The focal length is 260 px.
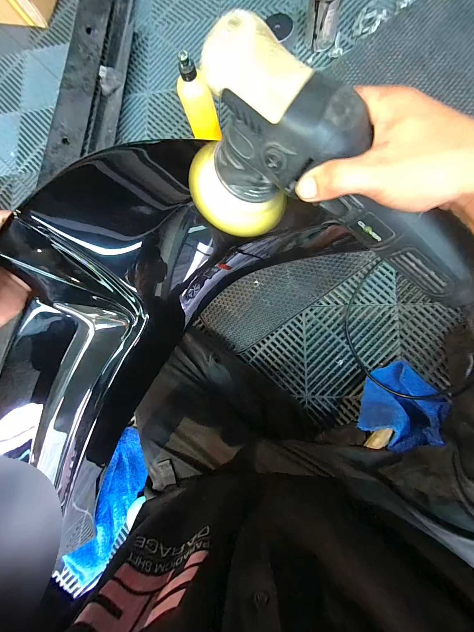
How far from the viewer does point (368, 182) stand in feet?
0.598

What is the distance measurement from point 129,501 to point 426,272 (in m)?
0.692

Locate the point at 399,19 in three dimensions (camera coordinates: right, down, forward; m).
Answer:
(0.377, -0.686, 0.605)

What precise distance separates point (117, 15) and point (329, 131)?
3.120 ft

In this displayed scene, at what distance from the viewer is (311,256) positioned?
598mm

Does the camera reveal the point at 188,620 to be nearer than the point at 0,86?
Yes

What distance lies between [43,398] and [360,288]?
596mm

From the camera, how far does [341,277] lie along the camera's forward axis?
0.579 metres

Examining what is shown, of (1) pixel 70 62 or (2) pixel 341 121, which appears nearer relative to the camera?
(2) pixel 341 121

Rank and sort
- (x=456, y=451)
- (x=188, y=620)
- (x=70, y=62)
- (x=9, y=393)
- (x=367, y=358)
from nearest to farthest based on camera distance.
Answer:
(x=188, y=620)
(x=9, y=393)
(x=456, y=451)
(x=367, y=358)
(x=70, y=62)

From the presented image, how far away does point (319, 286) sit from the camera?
1.910 ft

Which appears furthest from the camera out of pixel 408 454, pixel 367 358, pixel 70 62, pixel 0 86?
pixel 0 86

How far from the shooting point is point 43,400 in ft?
1.056

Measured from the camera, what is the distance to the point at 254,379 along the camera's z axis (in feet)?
1.875

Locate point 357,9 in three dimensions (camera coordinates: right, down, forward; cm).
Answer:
(29.1, -74.3, 63.4)

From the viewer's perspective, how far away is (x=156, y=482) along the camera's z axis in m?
0.465

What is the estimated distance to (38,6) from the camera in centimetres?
73.0

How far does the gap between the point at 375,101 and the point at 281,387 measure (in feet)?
1.651

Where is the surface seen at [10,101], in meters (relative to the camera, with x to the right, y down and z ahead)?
(-0.665, -0.631, 0.769)

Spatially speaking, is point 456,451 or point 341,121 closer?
point 341,121

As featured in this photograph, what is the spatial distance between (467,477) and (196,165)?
541mm

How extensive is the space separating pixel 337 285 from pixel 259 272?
0.176m

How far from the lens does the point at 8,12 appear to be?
749 millimetres
